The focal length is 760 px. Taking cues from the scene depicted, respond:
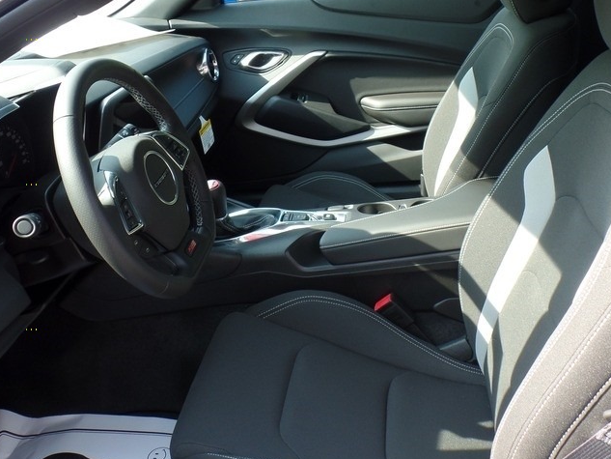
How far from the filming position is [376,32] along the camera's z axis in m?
2.76

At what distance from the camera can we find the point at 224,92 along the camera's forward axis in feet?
9.14

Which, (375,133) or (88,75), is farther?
(375,133)

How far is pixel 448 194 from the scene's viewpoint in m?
1.83

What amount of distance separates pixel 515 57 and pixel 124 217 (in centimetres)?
101

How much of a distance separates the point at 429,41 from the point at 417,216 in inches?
47.6

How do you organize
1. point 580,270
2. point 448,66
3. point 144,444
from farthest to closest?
point 448,66
point 144,444
point 580,270

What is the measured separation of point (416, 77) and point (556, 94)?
1002 millimetres

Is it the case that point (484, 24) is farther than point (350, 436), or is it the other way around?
point (484, 24)

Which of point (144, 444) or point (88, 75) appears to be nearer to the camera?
point (88, 75)

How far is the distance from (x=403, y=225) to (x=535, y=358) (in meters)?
0.66

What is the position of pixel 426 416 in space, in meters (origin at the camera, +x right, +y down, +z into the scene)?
(0.21, 0.33, 1.34)

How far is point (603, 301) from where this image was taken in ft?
3.02

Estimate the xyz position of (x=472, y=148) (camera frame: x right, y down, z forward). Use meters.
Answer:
(0.41, -0.20, 1.86)

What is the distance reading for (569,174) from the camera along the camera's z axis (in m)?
1.20

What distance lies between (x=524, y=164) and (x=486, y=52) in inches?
28.4

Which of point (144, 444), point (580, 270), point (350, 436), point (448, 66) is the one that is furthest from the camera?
point (448, 66)

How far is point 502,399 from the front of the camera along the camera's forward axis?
45.6 inches

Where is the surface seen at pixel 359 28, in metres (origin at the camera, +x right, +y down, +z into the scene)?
(0.20, -0.74, 2.78)

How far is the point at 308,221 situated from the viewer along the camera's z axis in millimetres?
1917

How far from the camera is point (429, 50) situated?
2.72 m

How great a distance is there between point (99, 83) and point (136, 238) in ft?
2.15

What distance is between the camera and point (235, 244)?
1754 mm
